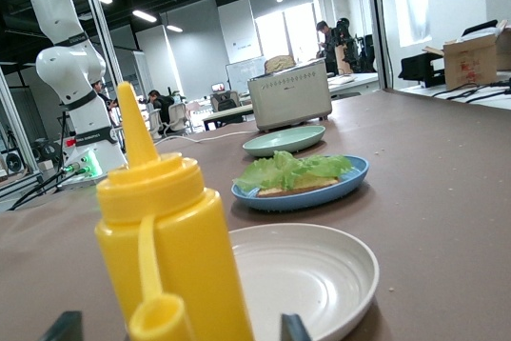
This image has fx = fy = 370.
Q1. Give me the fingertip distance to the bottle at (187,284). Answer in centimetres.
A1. roughly 5.8 centimetres

